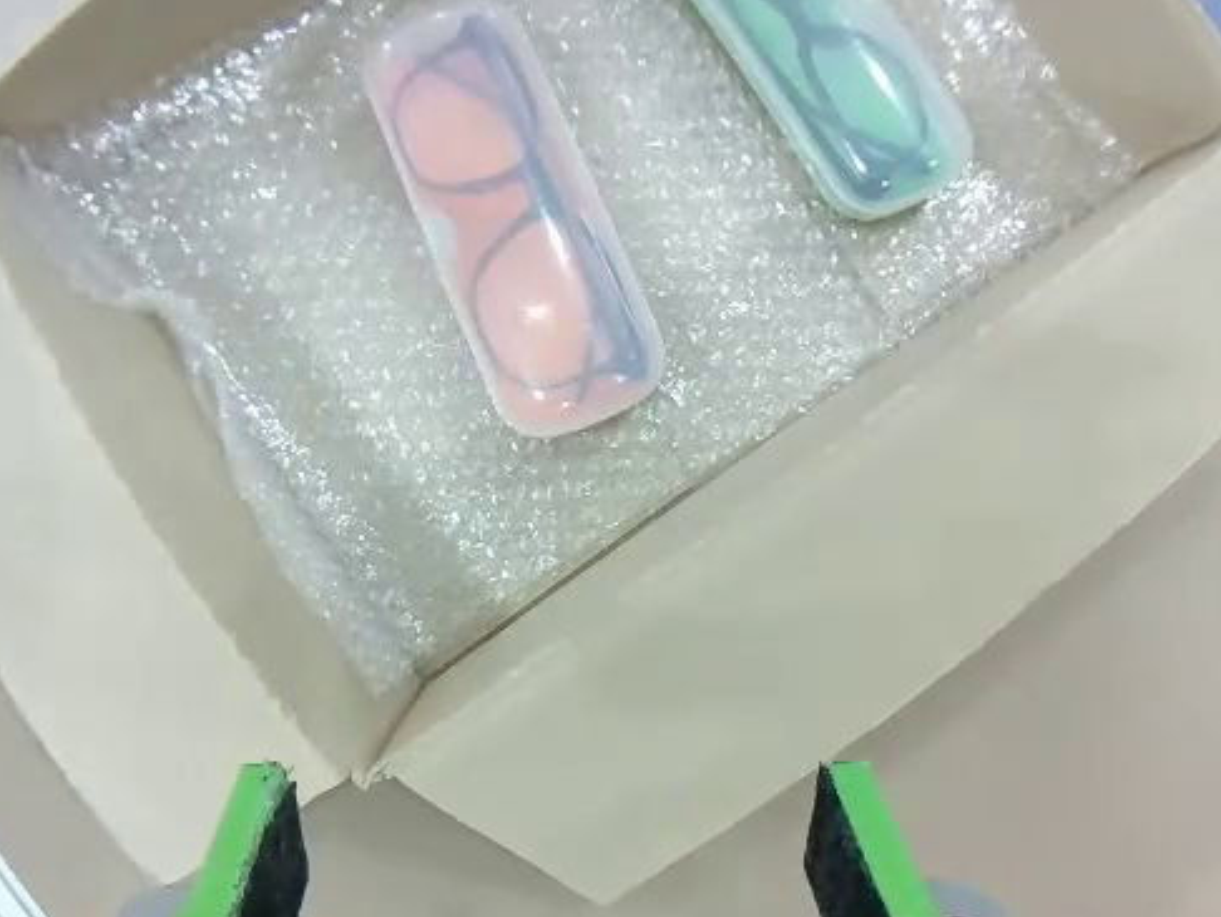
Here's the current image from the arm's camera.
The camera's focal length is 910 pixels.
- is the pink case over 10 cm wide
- No.
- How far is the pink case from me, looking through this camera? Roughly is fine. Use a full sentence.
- In this image, the depth of the pink case is roughly 31 cm.
